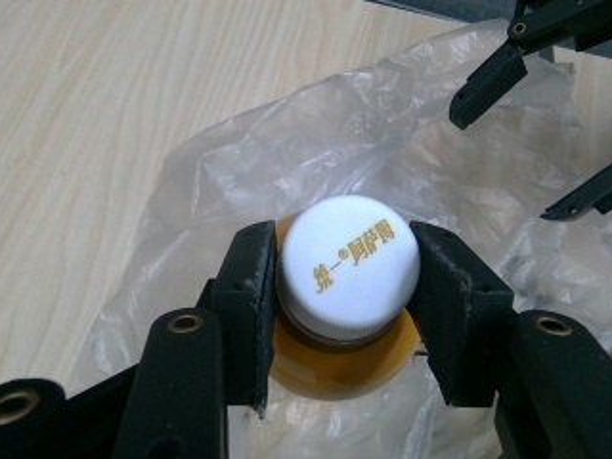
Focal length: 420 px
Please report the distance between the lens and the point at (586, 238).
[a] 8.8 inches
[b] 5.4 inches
[a]
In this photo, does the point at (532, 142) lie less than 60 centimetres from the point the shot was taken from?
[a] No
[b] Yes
[b]
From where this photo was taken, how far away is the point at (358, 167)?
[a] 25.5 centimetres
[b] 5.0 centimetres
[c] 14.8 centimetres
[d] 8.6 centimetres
[a]
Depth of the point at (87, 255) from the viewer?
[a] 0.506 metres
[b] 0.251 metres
[b]
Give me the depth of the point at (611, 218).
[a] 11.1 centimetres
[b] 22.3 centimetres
[b]
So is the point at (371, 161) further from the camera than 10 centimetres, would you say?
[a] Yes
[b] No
[a]
